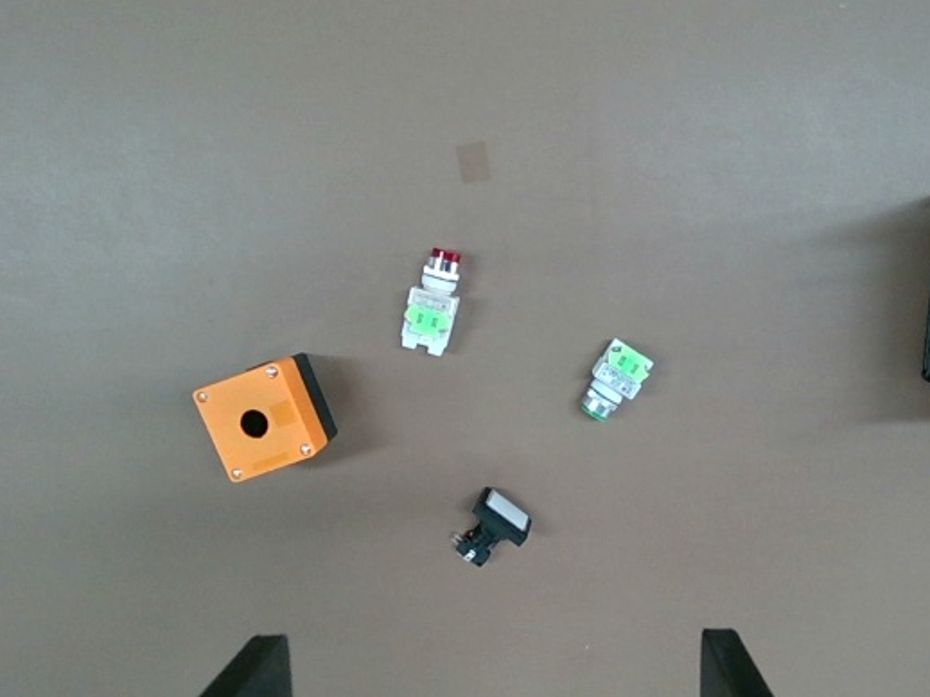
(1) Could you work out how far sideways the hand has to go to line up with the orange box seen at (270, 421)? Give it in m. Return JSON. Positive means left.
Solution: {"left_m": 0.199}
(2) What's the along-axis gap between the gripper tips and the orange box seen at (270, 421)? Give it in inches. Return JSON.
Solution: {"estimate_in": 14.4}
